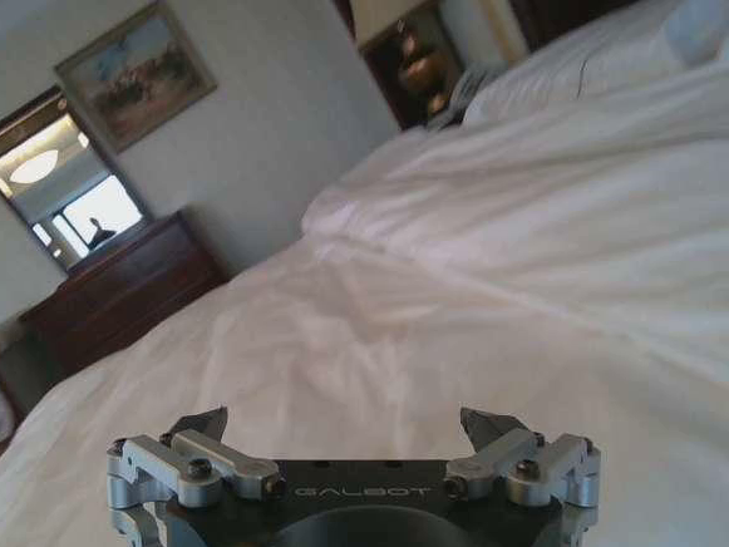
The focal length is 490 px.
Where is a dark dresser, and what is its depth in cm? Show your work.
Location: (111, 304)
Opposite edges: (46, 346), (199, 245)
Apparent size = √((199 − 46)² + (346 − 245)²) = 183 px
Real size ≈ 109.9 cm
Depth = focal length × real size ÷ apparent size = 490 × 109.9 ÷ 183 = 294.3 cm
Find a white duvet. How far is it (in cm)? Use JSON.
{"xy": [526, 269], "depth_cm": 48.0}
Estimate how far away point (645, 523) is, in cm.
26.0
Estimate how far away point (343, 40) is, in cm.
324.3
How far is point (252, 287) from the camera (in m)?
1.244
